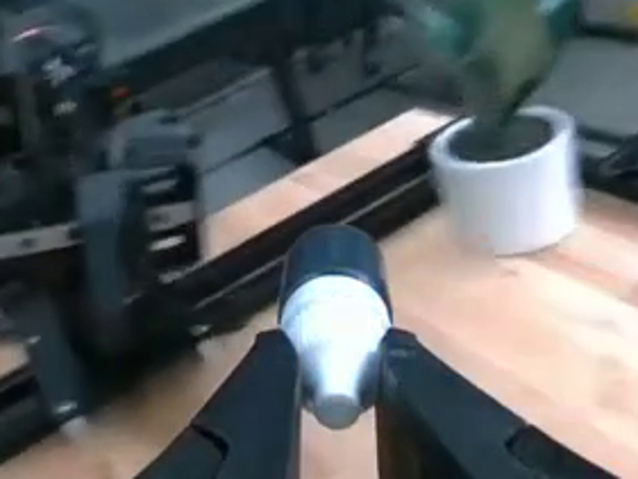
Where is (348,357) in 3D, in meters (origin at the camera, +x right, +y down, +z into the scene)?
(0.004, 0.016, 0.101)

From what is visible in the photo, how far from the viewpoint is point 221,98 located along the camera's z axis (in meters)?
3.57

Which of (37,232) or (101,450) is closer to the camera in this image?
(37,232)

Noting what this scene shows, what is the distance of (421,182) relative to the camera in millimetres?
640

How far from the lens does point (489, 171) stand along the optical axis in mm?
503

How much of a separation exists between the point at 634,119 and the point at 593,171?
192.2 centimetres

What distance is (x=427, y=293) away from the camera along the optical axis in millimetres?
526

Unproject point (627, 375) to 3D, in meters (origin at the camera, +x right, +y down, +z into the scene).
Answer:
(0.170, 0.075, 0.416)

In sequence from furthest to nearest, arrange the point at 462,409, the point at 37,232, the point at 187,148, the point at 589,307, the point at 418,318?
the point at 418,318, the point at 589,307, the point at 187,148, the point at 37,232, the point at 462,409

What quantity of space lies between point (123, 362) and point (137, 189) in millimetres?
229

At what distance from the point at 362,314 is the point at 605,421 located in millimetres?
332

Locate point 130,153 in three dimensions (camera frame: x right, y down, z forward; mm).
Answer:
(-90, -41, 344)

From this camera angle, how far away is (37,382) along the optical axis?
0.50 metres

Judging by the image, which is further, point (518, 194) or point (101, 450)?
point (518, 194)

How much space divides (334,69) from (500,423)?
3.47m

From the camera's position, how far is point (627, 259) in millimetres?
499

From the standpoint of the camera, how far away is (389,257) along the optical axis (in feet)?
1.89

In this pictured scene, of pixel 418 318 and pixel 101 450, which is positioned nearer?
pixel 101 450

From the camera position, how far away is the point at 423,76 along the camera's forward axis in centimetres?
307.3

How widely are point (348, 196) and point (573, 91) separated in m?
2.16

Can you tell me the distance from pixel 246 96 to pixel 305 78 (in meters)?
0.30

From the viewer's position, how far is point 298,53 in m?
3.50

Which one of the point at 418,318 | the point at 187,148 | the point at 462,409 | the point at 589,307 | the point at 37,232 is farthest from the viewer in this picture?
the point at 418,318
